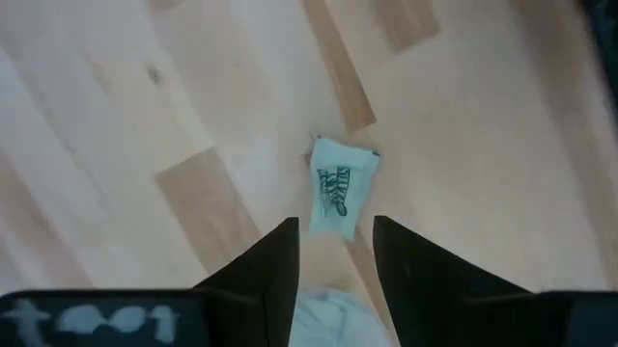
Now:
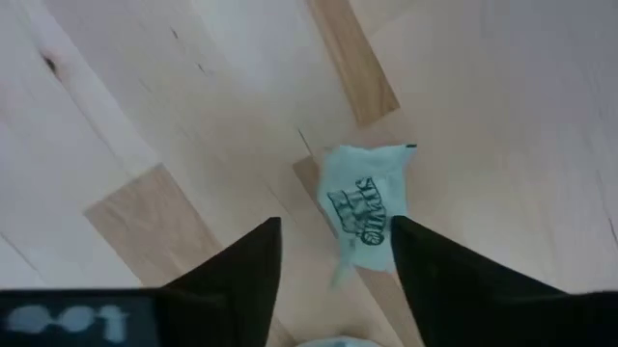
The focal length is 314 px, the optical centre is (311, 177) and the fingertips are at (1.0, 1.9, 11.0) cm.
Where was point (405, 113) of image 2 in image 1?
[380, 126]
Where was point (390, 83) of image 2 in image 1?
[371, 107]
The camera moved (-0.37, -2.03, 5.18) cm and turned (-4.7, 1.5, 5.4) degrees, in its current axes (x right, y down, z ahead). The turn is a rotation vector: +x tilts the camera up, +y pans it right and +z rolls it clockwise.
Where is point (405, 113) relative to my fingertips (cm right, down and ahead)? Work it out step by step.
Match in image 1: (380, 126)
Lens distortion: small
Without the rotation = (380, 126) rotated by (4.7, -1.5, -5.4) degrees = (366, 94)
Disparity in x = 366 - 405 = -39 px
Pixels from centre = 366 - 311 = 55 px
Depth = (focal length × move right - pixels from centre × move ahead) / disparity = (314 × (-0.37) - 55 × 5.18) / (-39) = (-116.18 - 284.9) / (-39) = -401.08 / (-39) = 10.3 cm
Right of the camera = (x - centre x) × depth / focal length = (405 - 311) × 10.3 / 314 = 3.1 cm
Down from the camera = (y - centre y) × depth / focal length = (113 - 177) × 10.3 / 314 = -2.1 cm
From the fingertips = (right, down, depth) - fingertips = (3.1, -2.1, 10.3) - (1.0, 1.9, 11.0) = (2.1, -4.0, -0.7) cm
If I closed now, would that point be between the fingertips? no
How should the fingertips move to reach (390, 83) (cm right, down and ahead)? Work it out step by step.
Match in image 1: (371, 107)
Lens distortion: small
Without the rotation = (371, 107) rotated by (4.7, -1.5, -5.4) degrees = (356, 75)
Disparity in x = 356 - 390 = -34 px
Pixels from centre = 356 - 311 = 45 px
Depth = (focal length × move right - pixels from centre × move ahead) / disparity = (314 × (-0.37) - 45 × 5.18) / (-34) = (-116.18 - 233.1) / (-34) = -349.28 / (-34) = 10.3 cm
Right of the camera = (x - centre x) × depth / focal length = (390 - 311) × 10.3 / 314 = 2.6 cm
Down from the camera = (y - centre y) × depth / focal length = (83 - 177) × 10.3 / 314 = -3.1 cm
From the fingertips = (right, down, depth) - fingertips = (2.6, -3.1, 10.3) - (1.0, 1.9, 11.0) = (1.6, -5.0, -0.7) cm
If I closed now, would that point be between the fingertips? no
